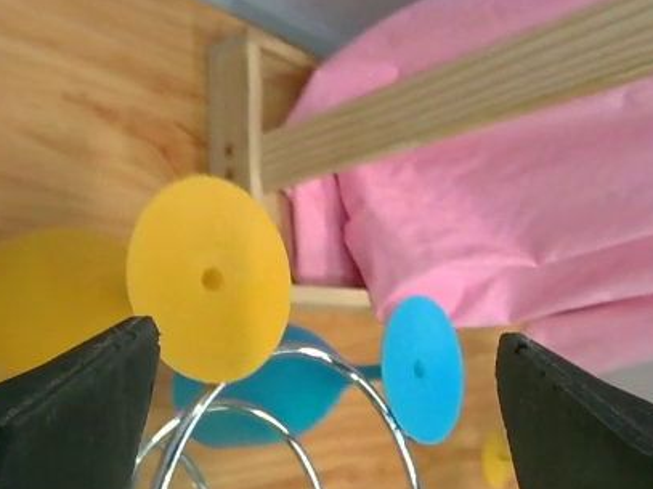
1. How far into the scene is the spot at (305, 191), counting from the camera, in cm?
Roughly 60.3 cm.
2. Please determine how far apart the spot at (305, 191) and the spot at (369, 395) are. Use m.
~0.337 m
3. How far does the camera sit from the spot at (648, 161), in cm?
About 53.1 cm.
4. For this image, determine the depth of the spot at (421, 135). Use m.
0.426 m, roughly.
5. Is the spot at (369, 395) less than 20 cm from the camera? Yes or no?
No.
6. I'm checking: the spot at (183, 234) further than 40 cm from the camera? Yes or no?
No.
